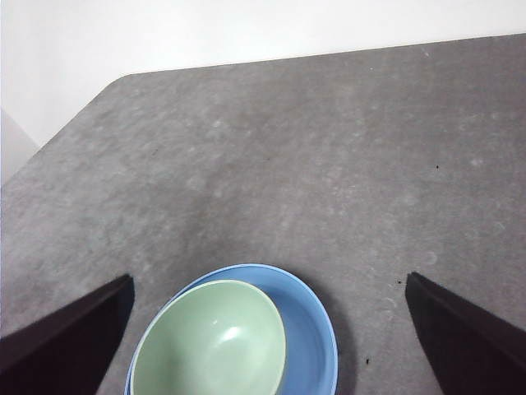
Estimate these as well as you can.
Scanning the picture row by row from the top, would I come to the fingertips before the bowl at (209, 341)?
Yes.
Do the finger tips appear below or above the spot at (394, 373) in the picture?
Above.
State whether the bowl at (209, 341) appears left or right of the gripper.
left
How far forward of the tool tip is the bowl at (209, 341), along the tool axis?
Approximately 0.184 m.
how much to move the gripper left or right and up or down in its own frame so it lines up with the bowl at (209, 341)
0.059 m left, then 0.192 m down.
